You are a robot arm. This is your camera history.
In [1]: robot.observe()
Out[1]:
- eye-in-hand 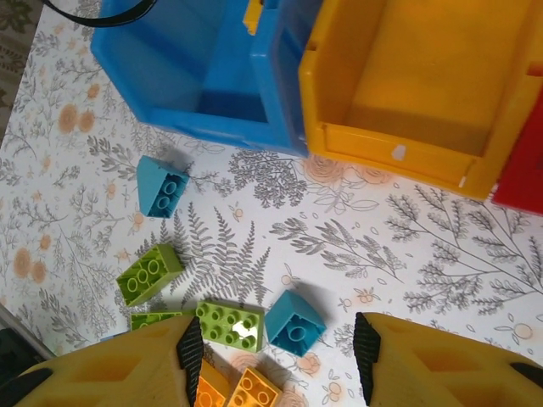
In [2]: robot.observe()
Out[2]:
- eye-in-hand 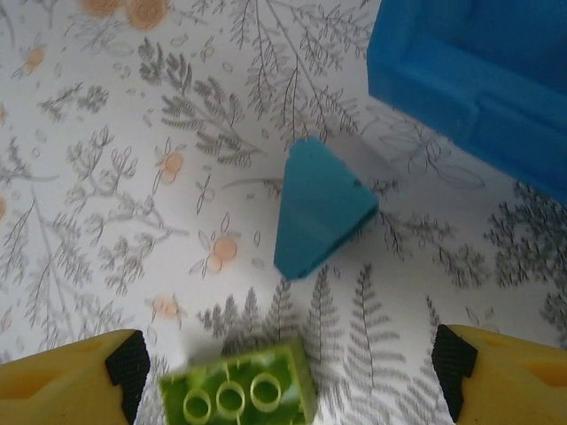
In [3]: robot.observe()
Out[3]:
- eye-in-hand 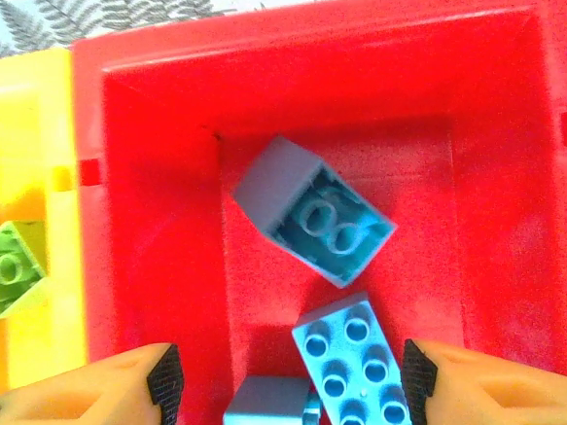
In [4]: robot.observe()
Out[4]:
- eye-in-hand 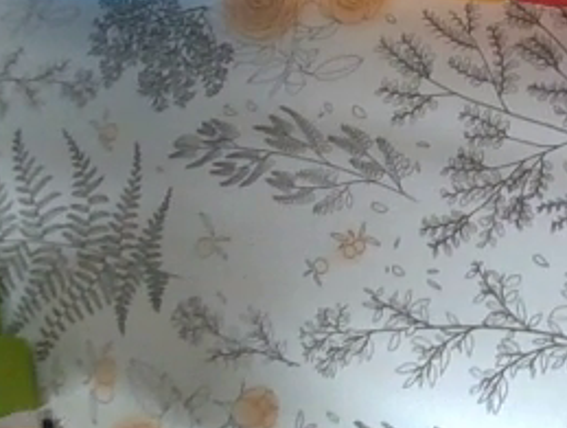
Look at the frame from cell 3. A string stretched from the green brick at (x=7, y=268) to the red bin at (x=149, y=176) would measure 0.11 meters.
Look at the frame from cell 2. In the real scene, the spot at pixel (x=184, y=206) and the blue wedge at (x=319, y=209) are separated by 0.09 meters, point to point.
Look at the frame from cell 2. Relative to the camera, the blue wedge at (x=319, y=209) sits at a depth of 0.14 meters.
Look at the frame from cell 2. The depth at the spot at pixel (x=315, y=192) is 0.14 meters.
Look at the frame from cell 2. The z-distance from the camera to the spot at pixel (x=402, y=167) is 0.16 meters.
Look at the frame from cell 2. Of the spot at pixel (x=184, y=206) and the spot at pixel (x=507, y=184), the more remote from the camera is the spot at pixel (x=184, y=206).
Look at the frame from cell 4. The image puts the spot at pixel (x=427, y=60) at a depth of 0.30 meters.
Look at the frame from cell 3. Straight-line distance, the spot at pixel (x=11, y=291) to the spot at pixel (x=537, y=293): 0.20 meters.
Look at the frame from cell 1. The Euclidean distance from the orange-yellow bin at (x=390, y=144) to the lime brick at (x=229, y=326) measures 0.19 meters.
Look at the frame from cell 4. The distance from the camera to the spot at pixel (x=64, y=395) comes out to 0.37 meters.
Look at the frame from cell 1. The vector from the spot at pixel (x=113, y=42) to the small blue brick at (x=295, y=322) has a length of 0.25 meters.
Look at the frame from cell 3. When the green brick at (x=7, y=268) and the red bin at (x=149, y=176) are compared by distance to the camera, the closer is the red bin.
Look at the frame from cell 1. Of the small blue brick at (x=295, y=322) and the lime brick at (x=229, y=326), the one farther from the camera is the lime brick.
